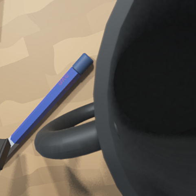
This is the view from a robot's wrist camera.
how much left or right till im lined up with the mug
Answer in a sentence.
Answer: Compared with the fingertips, the mug sits off to the side by 6.7 cm to the right.
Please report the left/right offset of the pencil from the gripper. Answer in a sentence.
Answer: The lateral shift required before the jaws line up with the pencil is 2.2 cm to the left.
